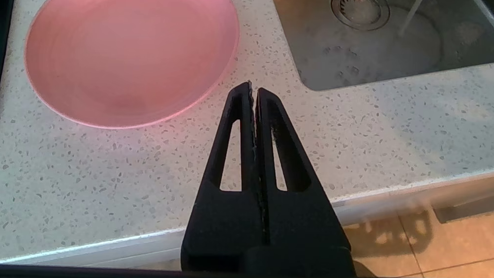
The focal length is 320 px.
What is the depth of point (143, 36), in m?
0.34
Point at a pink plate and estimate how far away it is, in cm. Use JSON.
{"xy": [132, 41], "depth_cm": 34.3}
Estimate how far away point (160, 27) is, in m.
0.35
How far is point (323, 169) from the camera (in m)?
0.28
